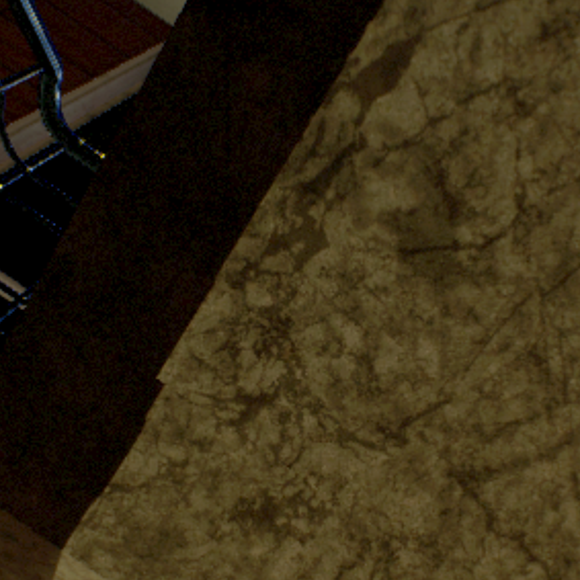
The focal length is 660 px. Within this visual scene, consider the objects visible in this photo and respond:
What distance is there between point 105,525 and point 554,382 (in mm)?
754

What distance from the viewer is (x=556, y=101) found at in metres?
0.87

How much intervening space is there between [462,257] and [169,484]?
583mm

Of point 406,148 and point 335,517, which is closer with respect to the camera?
point 406,148

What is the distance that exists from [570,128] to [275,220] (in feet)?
1.37

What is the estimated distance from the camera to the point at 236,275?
984mm

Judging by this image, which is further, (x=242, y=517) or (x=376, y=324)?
(x=242, y=517)

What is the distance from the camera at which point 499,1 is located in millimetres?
873

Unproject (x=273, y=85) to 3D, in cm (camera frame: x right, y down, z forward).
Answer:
(-2, -28, 94)

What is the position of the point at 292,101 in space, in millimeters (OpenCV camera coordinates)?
(5, -256, 937)

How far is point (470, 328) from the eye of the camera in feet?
3.06

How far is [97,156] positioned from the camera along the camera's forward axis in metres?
2.18

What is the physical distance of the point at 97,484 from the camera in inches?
42.2

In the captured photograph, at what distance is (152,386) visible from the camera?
1033 millimetres

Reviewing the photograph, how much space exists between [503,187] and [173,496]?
0.69 m

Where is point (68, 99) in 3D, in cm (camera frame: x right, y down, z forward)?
(-174, -147, 543)

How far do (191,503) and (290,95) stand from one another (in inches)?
25.4

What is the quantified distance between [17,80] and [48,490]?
4.25 feet

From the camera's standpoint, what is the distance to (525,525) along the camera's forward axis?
96 cm

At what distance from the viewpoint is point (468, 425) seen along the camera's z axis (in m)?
0.95
